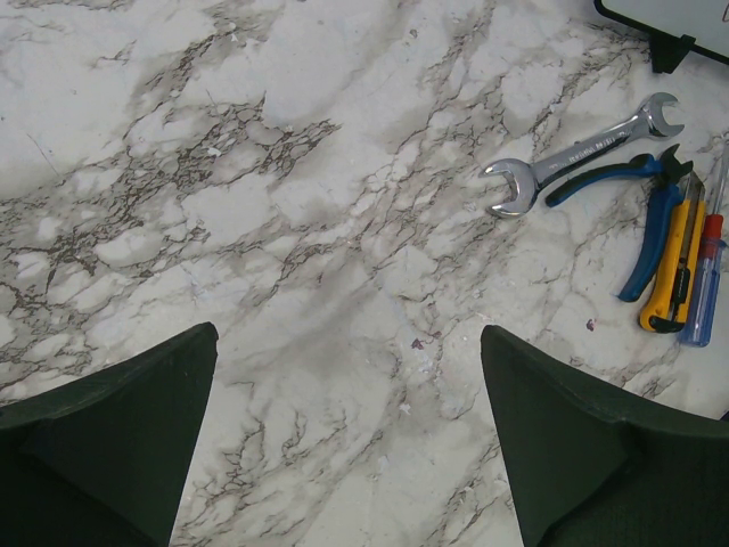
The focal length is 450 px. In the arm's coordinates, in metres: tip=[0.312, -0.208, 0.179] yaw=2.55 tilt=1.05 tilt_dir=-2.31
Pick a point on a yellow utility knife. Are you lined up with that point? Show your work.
Yellow utility knife: at (664, 313)
Spot straight below the gripper: (298, 343)
Error right in the image ≈ 0.298 m
Error up in the image ≈ 0.026 m
Image right, in the arm's axes = (cos(yaw), sin(yaw)) = (cos(2.55), sin(2.55)) = (-0.830, 0.558)
Image up, in the arm's axes = (-sin(yaw), cos(yaw)) = (-0.558, -0.830)
Move = error right × image right + error up × image up = 0.298 × (-0.830, 0.558) + 0.026 × (-0.558, -0.830) = (-0.262, 0.145) m
Target = tip + move = (0.312, -0.208) + (-0.262, 0.145) = (0.050, -0.063) m
Length of the move = √((-0.262)² + 0.145²) = 0.299 m
Lined up (within 0.02 m)? 0.299 ≥ 0.02, so no
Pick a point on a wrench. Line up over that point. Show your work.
Wrench: at (527, 179)
Spot straight below the gripper: (298, 343)
Error right in the image ≈ 0.176 m
Error up in the image ≈ 0.130 m
Image right, in the arm's axes = (cos(yaw), sin(yaw)) = (cos(2.55), sin(2.55)) = (-0.830, 0.558)
Image up, in the arm's axes = (-sin(yaw), cos(yaw)) = (-0.558, -0.830)
Move = error right × image right + error up × image up = 0.176 × (-0.830, 0.558) + 0.130 × (-0.558, -0.830) = (-0.219, -0.010) m
Target = tip + move = (0.312, -0.208) + (-0.219, -0.010) = (0.093, -0.218) m
Length of the move = √((-0.219)² + (-0.010)²) = 0.219 m
Lined up already (within 0.02 m)? 0.219 ≥ 0.02, so no
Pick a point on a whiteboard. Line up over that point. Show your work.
Whiteboard: at (702, 19)
Spot straight below the gripper: (298, 343)
Error right in the image ≈ 0.329 m
Error up in the image ≈ 0.275 m
Image right, in the arm's axes = (cos(yaw), sin(yaw)) = (cos(2.55), sin(2.55)) = (-0.830, 0.558)
Image up, in the arm's axes = (-sin(yaw), cos(yaw)) = (-0.558, -0.830)
Move = error right × image right + error up × image up = 0.329 × (-0.830, 0.558) + 0.275 × (-0.558, -0.830) = (-0.427, -0.045) m
Target = tip + move = (0.312, -0.208) + (-0.427, -0.045) = (-0.115, -0.253) m
Length of the move = √((-0.427)² + (-0.045)²) = 0.429 m
Lined up already (within 0.02 m)? 0.429 ≥ 0.02, so no
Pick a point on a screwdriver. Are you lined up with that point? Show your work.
Screwdriver: at (697, 331)
Spot straight below the gripper: (298, 343)
Error right in the image ≈ 0.333 m
Error up in the image ≈ 0.012 m
Image right, in the arm's axes = (cos(yaw), sin(yaw)) = (cos(2.55), sin(2.55)) = (-0.830, 0.558)
Image up, in the arm's axes = (-sin(yaw), cos(yaw)) = (-0.558, -0.830)
Move = error right × image right + error up × image up = 0.333 × (-0.830, 0.558) + 0.012 × (-0.558, -0.830) = (-0.283, 0.176) m
Target = tip + move = (0.312, -0.208) + (-0.283, 0.176) = (0.029, -0.032) m
Length of the move = √((-0.283)² + 0.176²) = 0.333 m
Lined up (within 0.02 m)? 0.333 ≥ 0.02, so no
